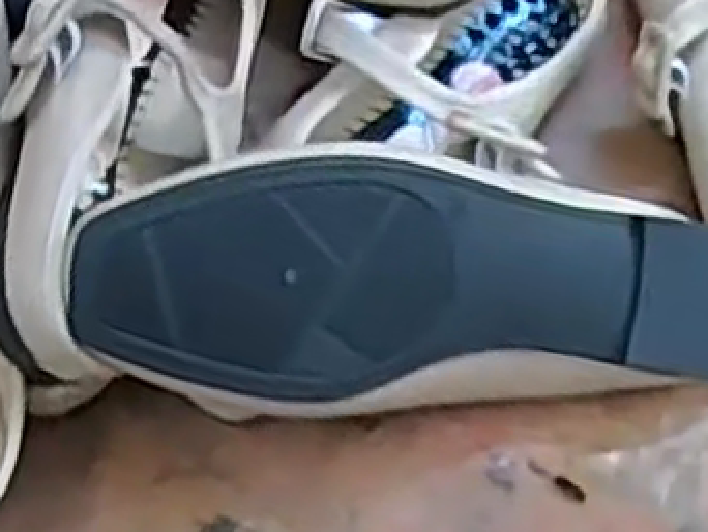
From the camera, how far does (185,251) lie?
0.390 meters

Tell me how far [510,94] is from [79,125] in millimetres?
172

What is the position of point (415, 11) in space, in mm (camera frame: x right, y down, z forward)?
(24, -101, 509)

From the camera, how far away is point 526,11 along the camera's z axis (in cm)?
54.6

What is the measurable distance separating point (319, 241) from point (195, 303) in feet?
0.142

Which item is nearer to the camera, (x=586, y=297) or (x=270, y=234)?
(x=270, y=234)

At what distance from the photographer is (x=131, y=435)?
0.457m

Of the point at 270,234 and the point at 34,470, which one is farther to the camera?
the point at 34,470

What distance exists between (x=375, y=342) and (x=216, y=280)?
0.056 meters

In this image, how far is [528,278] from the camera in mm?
432

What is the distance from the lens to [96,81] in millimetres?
410

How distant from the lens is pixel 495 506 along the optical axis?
45.6 centimetres

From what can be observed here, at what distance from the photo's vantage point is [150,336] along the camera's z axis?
391 millimetres

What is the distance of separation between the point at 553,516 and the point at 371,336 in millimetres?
99

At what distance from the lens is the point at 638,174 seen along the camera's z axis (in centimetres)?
53.5

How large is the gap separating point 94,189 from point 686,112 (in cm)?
23.1

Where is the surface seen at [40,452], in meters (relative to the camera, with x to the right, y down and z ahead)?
(-0.109, 0.065, 0.450)

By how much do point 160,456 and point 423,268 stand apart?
0.118m

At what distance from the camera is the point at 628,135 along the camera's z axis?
535 millimetres

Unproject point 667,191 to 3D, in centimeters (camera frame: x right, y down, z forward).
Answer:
(12.7, -3.1, 53.5)
